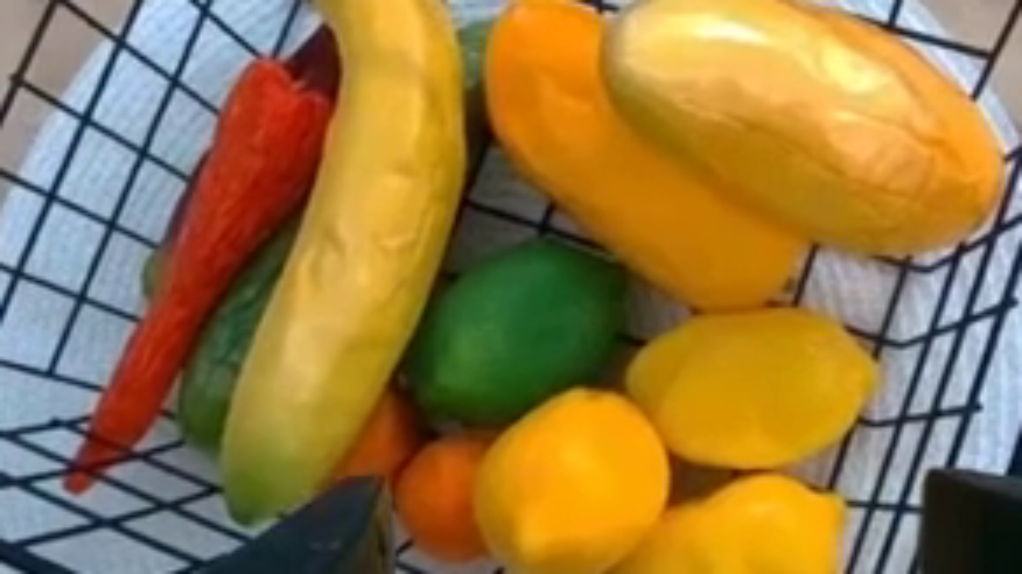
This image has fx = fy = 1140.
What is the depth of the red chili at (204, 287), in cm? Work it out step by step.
Actual size: about 12.0 cm
Endpoints: (138, 439), (295, 80)
Size in pixels = sqrt((295 - 138)^2 + (439 - 80)^2) = 392 px
Distance from the camera = focal length * actual size / size in pixels = 1140 * 12.0 / 392 = 34.9 cm
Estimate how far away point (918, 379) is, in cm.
35.0
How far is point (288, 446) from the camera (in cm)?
30.4
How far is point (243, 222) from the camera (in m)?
0.335
